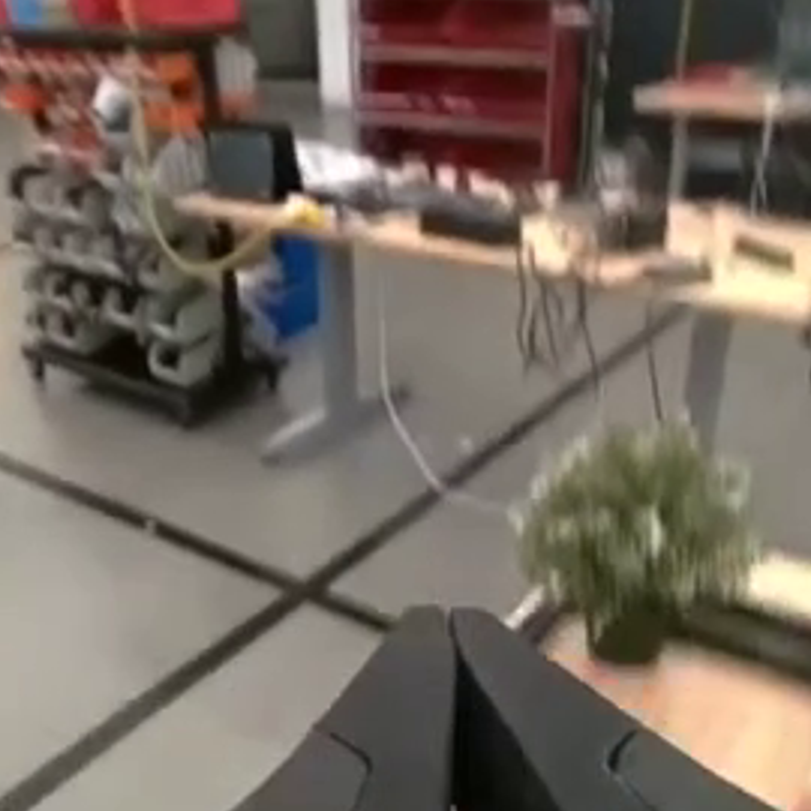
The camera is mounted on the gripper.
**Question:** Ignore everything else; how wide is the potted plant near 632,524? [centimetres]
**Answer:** 16.8 centimetres

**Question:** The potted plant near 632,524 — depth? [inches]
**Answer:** 29.7 inches

